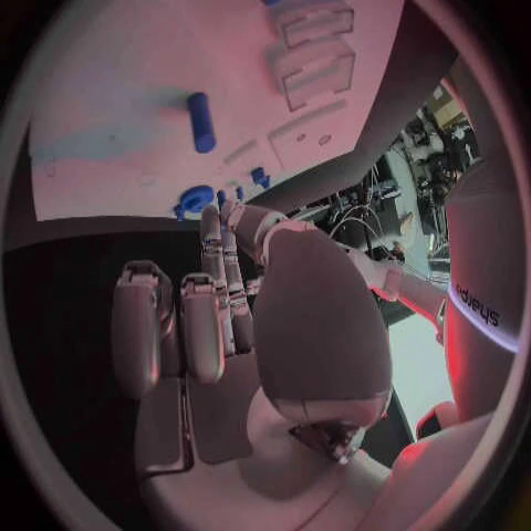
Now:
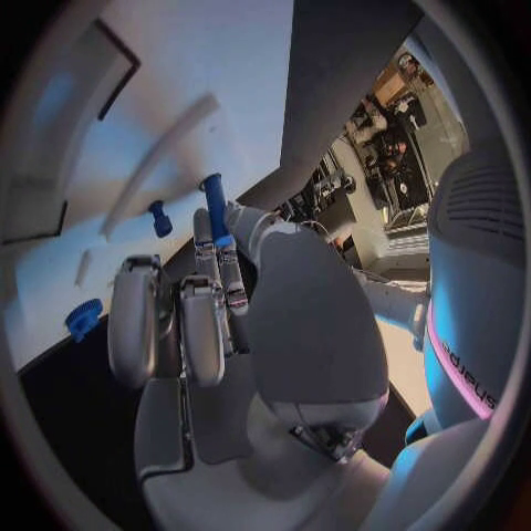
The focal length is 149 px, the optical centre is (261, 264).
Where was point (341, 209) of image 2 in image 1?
[389, 219]
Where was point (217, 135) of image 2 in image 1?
[338, 116]
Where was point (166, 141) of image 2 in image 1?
[324, 109]
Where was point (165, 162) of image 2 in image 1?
[318, 117]
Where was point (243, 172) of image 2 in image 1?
[335, 143]
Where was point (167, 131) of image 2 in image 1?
[327, 105]
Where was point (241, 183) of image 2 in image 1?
[331, 151]
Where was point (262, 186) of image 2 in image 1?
[337, 161]
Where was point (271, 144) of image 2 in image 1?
[354, 132]
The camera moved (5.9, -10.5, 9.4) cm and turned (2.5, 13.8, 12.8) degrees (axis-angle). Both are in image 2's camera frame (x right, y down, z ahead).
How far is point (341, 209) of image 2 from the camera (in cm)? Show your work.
In image 1: (389, 219)
Lens distortion: too large to triangulate
Depth ≈ 145.5 cm
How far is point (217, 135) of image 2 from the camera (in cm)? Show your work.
In image 1: (338, 116)
Lens distortion: too large to triangulate
Depth ≈ 8.5 cm
